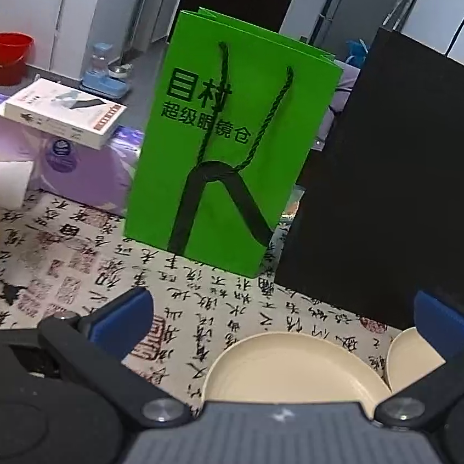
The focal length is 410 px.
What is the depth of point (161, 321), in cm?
40.5
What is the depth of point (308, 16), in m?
4.541
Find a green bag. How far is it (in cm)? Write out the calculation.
Position in the image: (242, 95)
Opposite edges: (150, 117), (301, 168)
Span in the image = sqrt((301 - 150)^2 + (168 - 117)^2) = 159 px
True span: about 17.6 cm
Distance = focal length * true span / span in the image = 410 * 17.6 / 159 = 45.4 cm
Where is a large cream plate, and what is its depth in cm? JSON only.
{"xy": [270, 367], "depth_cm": 40.3}
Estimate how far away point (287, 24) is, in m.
4.604
